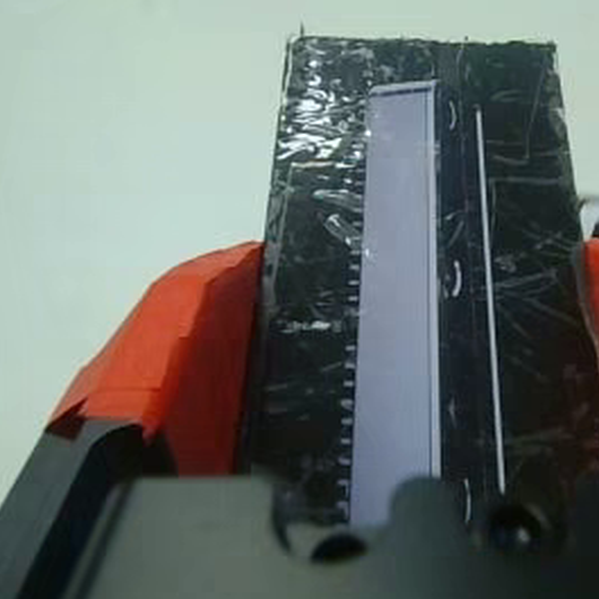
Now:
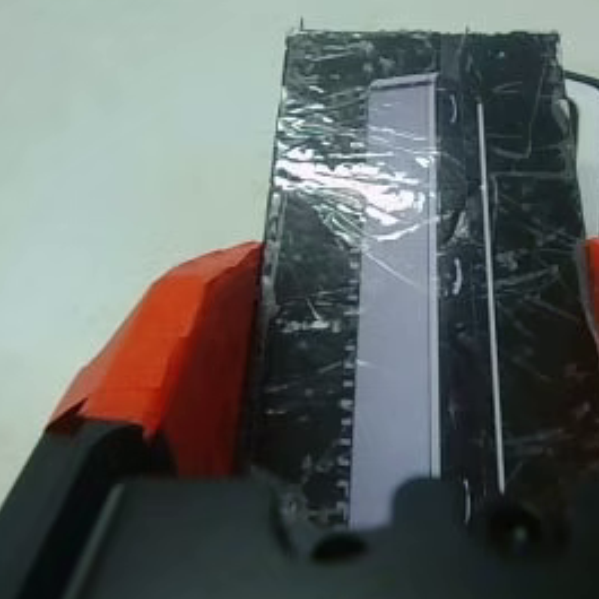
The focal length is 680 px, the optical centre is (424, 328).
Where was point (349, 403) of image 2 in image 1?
moved
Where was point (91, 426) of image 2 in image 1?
on the gripper
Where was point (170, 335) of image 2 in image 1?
on the gripper
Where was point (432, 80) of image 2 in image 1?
moved
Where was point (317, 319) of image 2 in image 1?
moved
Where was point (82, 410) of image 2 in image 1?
on the gripper
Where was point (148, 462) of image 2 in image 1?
on the gripper
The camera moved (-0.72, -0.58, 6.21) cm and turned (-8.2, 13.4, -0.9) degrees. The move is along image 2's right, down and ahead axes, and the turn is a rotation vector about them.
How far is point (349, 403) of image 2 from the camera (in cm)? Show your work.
Match in image 1: it moved, so can't triangulate
Depth: about 10.5 cm
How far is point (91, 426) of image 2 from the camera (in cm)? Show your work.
Match in image 1: it moves with the camera, so can't triangulate
Depth: about 7.7 cm
